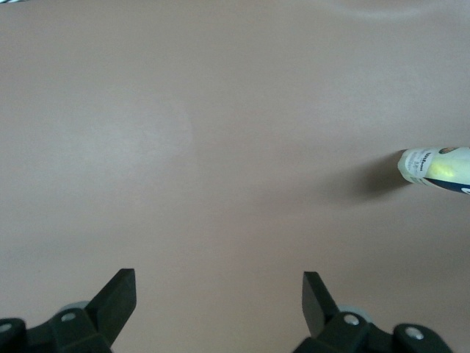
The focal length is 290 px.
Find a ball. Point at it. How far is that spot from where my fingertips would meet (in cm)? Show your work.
Where the fingertips would meet: at (219, 287), depth ≈ 16.4 cm
Ball: at (443, 169), depth ≈ 45.6 cm
Forward = object depth - fingertip depth = 45.6 - 16.4 = 29.2 cm
Right of the fingertips ≈ 34.4 cm
Down from the fingertips ≈ -7.9 cm
Total distance = sqrt(forward^2 + right^2 + down^2) = sqrt(29.2^2 + 34.4^2 + (-7.9)^2) = 45.8 cm
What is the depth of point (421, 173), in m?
0.508
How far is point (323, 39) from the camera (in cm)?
56.2
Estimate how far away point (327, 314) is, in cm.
11.4
